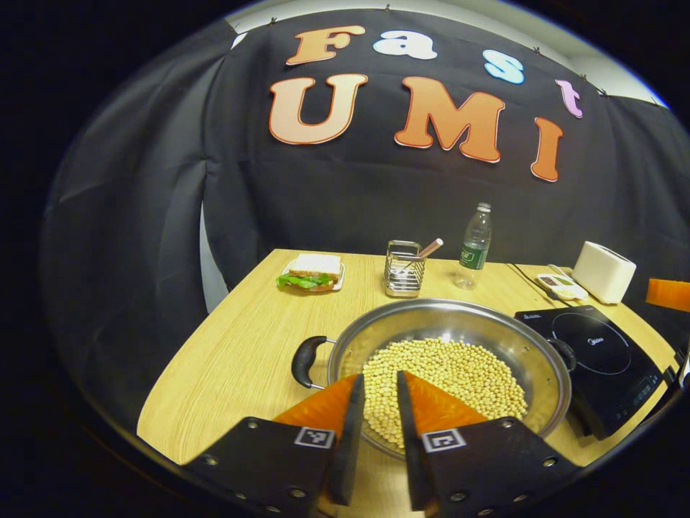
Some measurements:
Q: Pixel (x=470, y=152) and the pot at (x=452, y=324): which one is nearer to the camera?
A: the pot at (x=452, y=324)
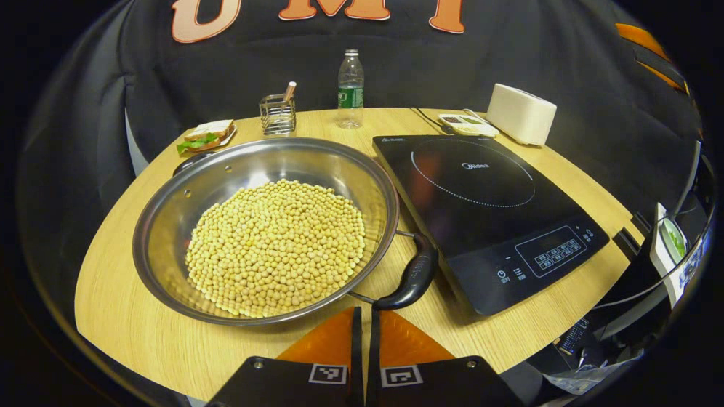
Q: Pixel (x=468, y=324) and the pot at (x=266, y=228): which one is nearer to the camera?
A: pixel (x=468, y=324)
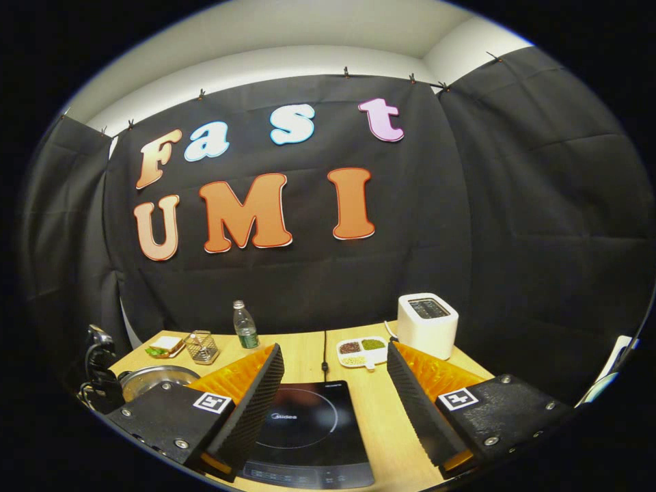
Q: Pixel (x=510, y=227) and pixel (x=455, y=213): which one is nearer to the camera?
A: pixel (x=510, y=227)
